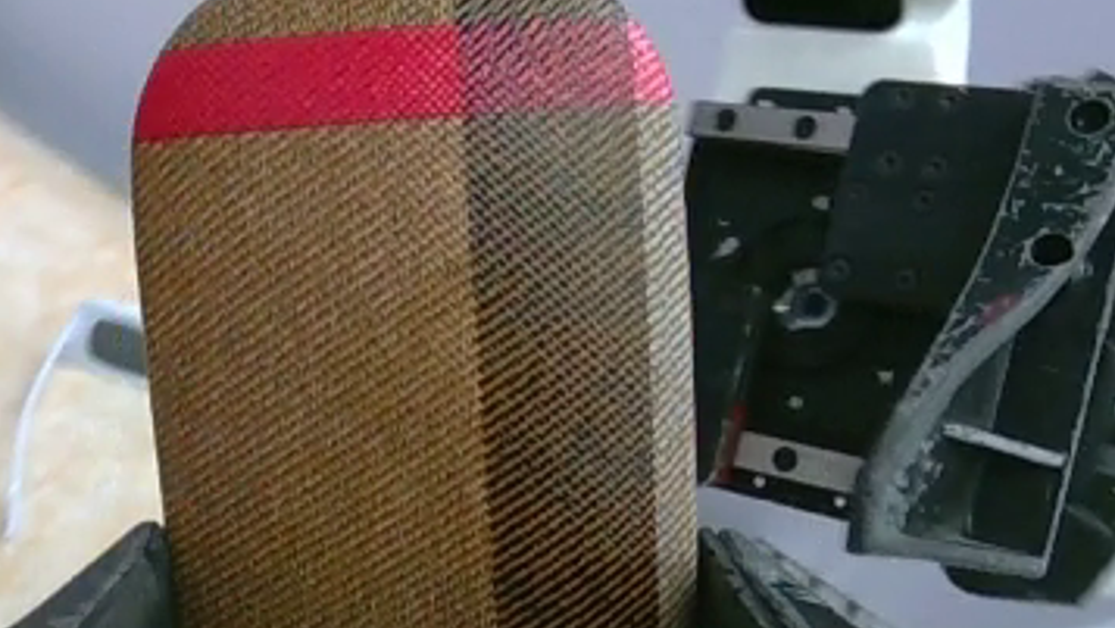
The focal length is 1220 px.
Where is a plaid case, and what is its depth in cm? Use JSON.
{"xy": [404, 179], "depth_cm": 11.9}
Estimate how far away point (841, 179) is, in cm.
28.0
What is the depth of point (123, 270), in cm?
78.0
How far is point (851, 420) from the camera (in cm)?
28.8
